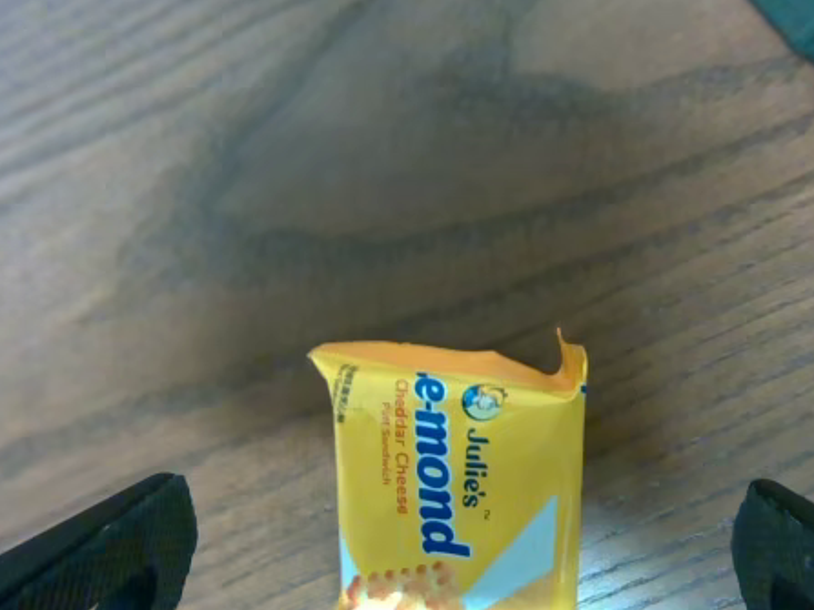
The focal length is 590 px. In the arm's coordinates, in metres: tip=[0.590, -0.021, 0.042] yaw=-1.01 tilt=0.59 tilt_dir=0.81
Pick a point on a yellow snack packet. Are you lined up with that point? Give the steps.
Yellow snack packet: at (457, 423)
Where the gripper would land: (466, 492)
Offset right in the picture ≈ -0.001 m
Offset up in the picture ≈ 0.013 m
Picture right, in the arm's axes = (cos(yaw), sin(yaw)) = (cos(-1.01), sin(-1.01)) = (0.532, -0.847)
Picture up, in the arm's axes = (-sin(yaw), cos(yaw)) = (0.847, 0.532)
Move = offset right × picture right + offset up × picture up = -0.001 × (0.532, -0.847) + 0.013 × (0.847, 0.532) = (0.010, 0.008) m
New position = tip + move = (0.590, -0.021) + (0.010, 0.008) = (0.600, -0.013) m
Length of the move = √(0.010² + 0.008²) = 0.013 m
Lined up (within 0.02 m)? 0.013 < 0.02, so yes
